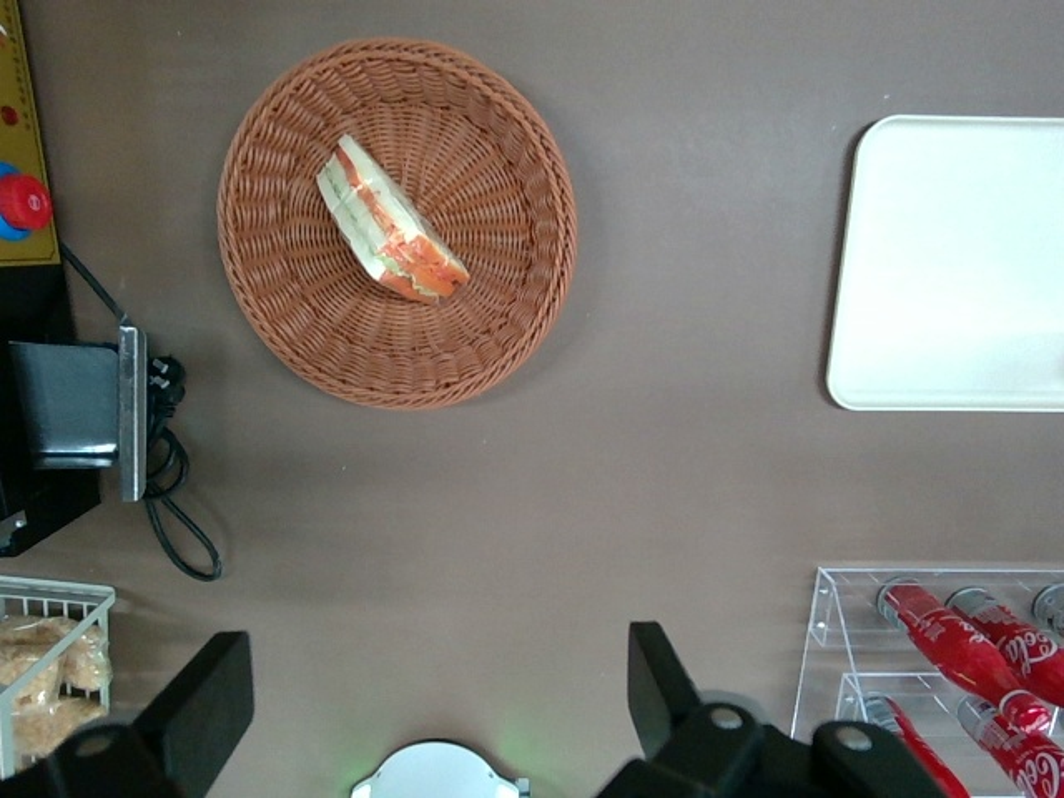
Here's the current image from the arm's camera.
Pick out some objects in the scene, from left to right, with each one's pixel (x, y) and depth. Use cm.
- packaged bread: [39, 732]; 62.6 cm
- packaged bread: [85, 665]; 62.9 cm
- white wire basket: [87, 604]; 64.7 cm
- wrapped sandwich: [394, 245]; 46.6 cm
- round wicker basket: [474, 157]; 54.9 cm
- clear acrylic organizer: [850, 652]; 69.0 cm
- white rectangular tray: [951, 281]; 59.8 cm
- red coca-cola bottle: [968, 659]; 56.5 cm
- red coca-cola bottle: [1034, 655]; 58.8 cm
- red coca-cola bottle: [1034, 763]; 52.7 cm

